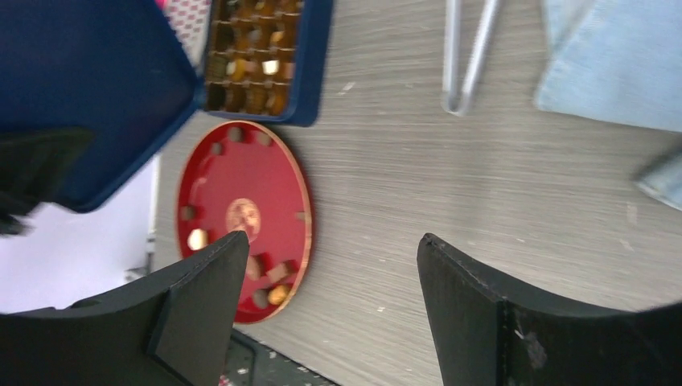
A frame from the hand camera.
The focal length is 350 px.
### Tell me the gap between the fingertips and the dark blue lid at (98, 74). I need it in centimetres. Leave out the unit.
27.3

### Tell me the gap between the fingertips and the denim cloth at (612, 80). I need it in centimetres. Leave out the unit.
24.5

